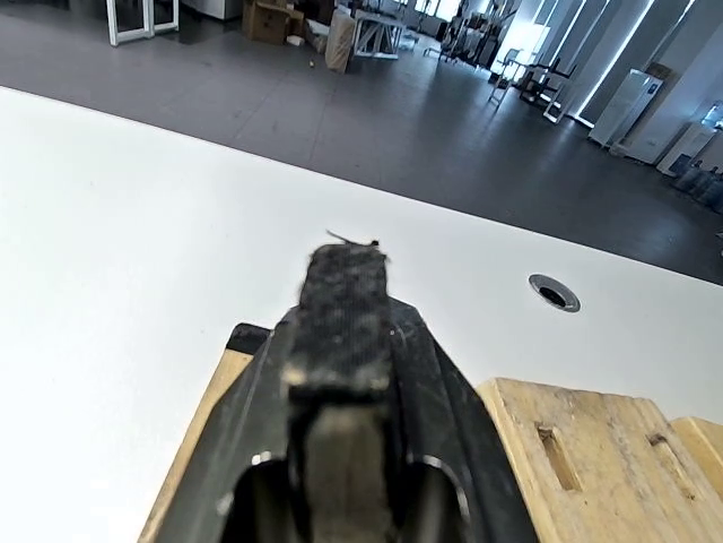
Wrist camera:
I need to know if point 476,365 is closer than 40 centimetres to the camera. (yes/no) Yes
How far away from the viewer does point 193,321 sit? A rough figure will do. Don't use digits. Twenty-two centimetres
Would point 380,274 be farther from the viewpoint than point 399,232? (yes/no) No
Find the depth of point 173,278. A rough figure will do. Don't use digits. Twenty-four centimetres
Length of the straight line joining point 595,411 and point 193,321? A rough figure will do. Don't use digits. Twenty-seven centimetres
